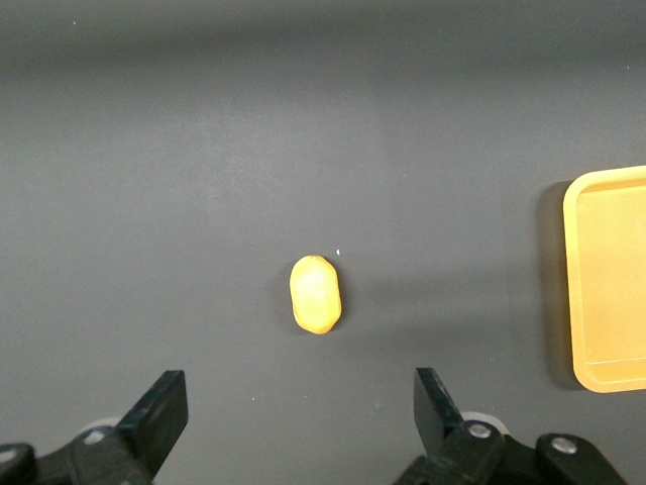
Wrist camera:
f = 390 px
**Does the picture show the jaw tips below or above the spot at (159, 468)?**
Above

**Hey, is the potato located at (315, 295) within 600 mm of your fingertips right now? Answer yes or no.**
Yes

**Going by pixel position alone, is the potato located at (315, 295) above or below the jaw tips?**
Above

